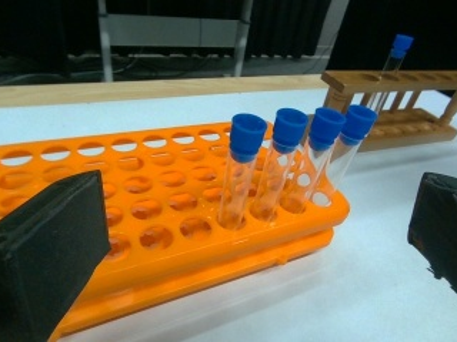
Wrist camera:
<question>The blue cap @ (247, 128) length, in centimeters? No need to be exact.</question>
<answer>approx. 2 centimeters</answer>
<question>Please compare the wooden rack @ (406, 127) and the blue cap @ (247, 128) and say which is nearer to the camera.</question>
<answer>the blue cap</answer>
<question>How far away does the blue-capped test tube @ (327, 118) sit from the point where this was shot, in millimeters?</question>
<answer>approx. 165 millimeters</answer>
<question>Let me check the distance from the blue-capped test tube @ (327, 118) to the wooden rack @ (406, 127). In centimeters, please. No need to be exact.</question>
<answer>approx. 30 centimeters</answer>
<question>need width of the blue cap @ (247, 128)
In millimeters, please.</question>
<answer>approx. 15 millimeters</answer>
